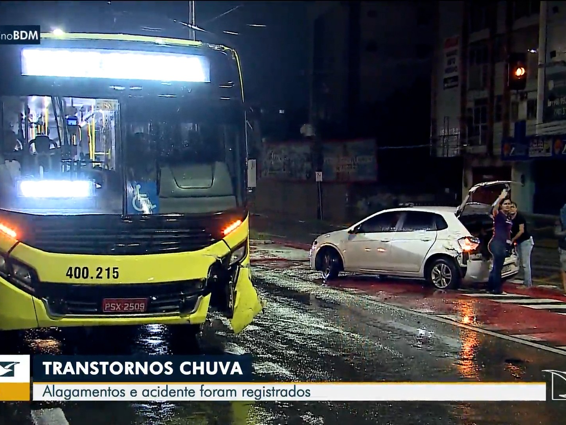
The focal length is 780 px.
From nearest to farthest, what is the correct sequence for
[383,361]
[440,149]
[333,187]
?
[383,361]
[333,187]
[440,149]

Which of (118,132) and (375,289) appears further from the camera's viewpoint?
(375,289)

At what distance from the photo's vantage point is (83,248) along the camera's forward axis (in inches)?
230

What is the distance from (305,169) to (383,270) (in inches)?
139

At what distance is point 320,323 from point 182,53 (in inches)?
149

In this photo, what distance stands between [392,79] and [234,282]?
3051 centimetres

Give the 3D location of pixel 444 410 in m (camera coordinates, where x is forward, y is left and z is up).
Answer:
(5.77, -1.19, -1.46)

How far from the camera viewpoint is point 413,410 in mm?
5788

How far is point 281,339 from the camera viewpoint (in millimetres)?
7582

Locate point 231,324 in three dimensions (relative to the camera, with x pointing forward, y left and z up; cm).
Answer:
(666, 44, -95)

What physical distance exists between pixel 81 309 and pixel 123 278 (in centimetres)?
39

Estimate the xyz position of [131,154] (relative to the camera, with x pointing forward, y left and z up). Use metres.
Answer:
(5.83, 1.13, 0.44)

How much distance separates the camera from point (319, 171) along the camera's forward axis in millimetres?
8888

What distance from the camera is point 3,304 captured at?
5958 mm

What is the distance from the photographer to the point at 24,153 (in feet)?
19.2

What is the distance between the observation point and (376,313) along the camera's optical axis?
979 cm

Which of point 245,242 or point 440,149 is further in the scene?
point 440,149

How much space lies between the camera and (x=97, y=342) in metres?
6.09

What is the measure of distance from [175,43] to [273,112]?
136 cm

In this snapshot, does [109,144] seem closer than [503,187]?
Yes

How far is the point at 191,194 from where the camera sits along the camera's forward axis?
613 cm

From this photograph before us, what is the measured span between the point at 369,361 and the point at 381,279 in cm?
466

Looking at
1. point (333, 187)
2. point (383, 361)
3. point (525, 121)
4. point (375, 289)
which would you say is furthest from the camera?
point (525, 121)
